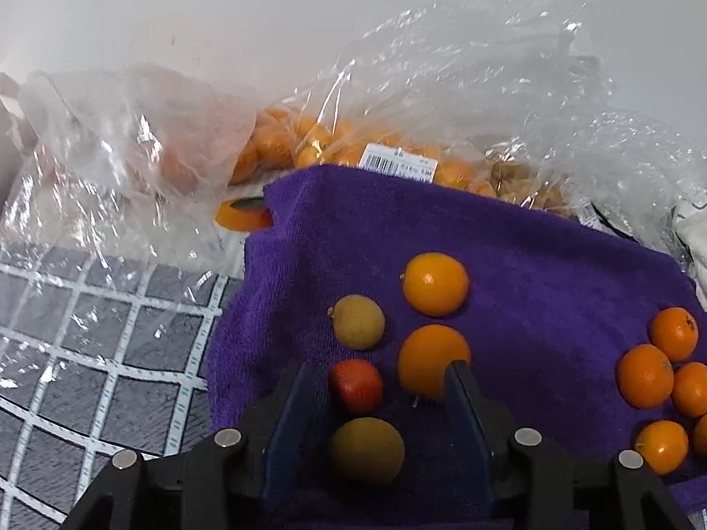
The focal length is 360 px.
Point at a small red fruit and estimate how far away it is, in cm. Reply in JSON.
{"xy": [355, 381], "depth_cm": 13.7}
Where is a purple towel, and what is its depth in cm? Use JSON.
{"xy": [559, 297], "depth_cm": 22.9}
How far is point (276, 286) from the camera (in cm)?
14.6
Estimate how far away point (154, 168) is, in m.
0.182
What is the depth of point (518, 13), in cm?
26.0
